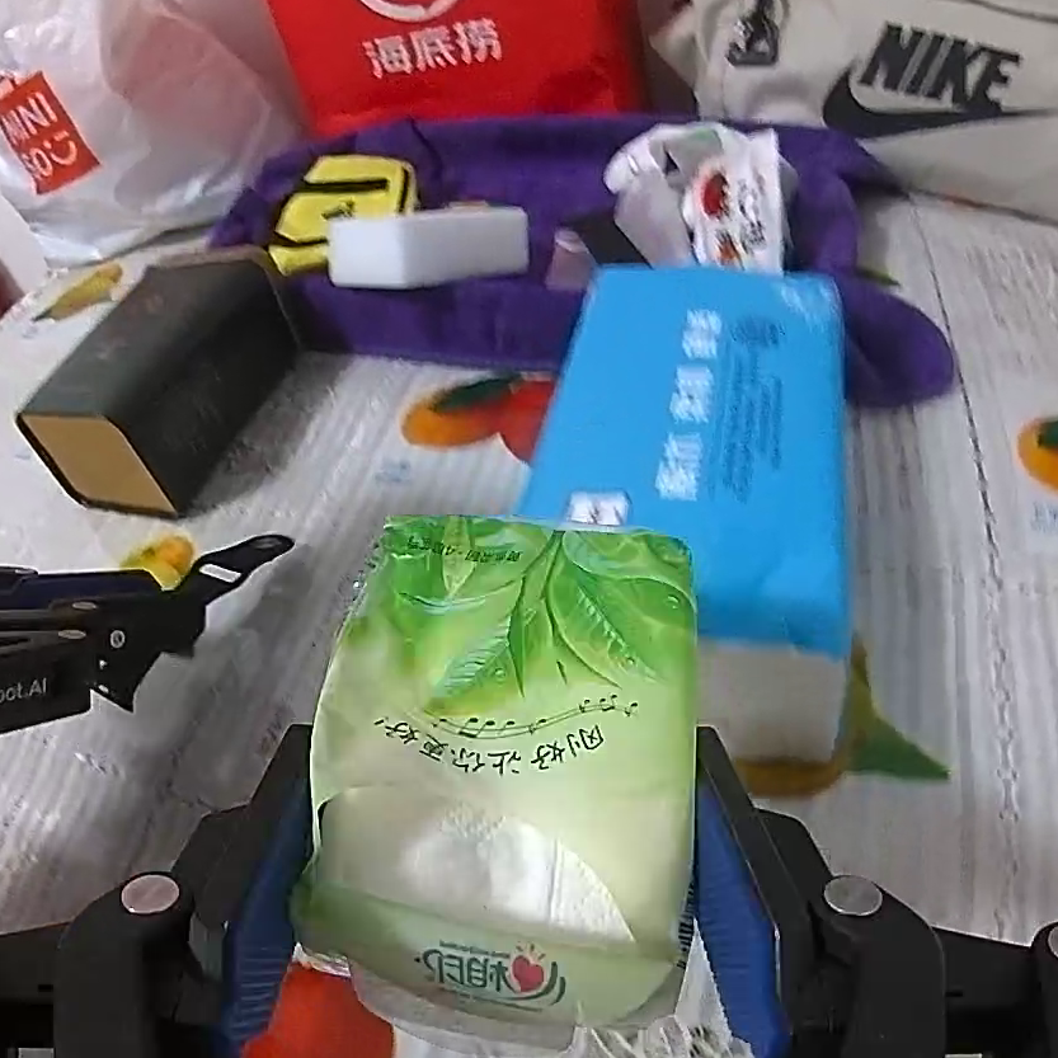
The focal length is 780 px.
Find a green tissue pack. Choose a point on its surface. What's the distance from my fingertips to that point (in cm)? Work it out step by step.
Where the fingertips would meet: at (508, 760), depth ~ 12.9 cm
Green tissue pack: at (506, 736), depth ~ 10.5 cm
Forward = object depth - fingertip depth = 10.5 - 12.9 = -2.4 cm
Right of the fingertips ~ -0.1 cm
Down from the fingertips ~ -1.0 cm
Straight-line distance = sqrt(forward**2 + right**2 + down**2) = sqrt((-2.4)**2 + (-0.1)**2 + (-1.0)**2) = 2.6 cm
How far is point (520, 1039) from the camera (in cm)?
9.8
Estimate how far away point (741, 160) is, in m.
0.291
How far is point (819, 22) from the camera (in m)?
0.341
